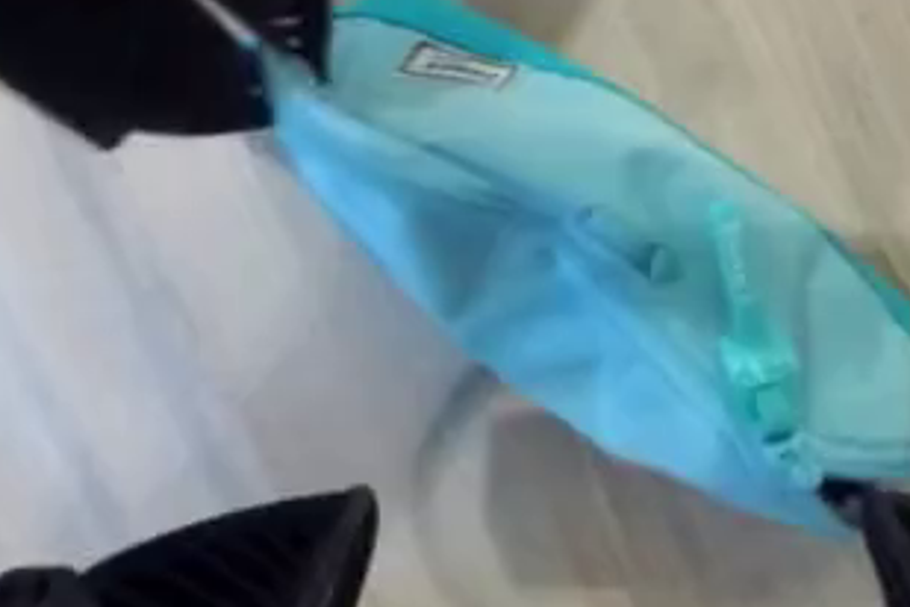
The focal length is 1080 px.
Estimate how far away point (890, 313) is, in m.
0.32
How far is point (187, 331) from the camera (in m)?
0.39
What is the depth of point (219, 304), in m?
0.39
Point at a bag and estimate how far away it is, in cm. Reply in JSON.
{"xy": [614, 266], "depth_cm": 28.8}
